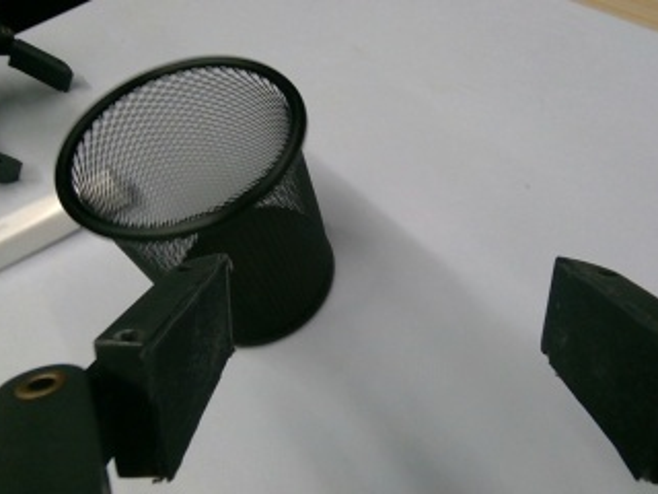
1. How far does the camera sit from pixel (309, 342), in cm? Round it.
It's 21cm away.
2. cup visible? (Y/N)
Y
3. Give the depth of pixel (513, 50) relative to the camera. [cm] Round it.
31cm from the camera.
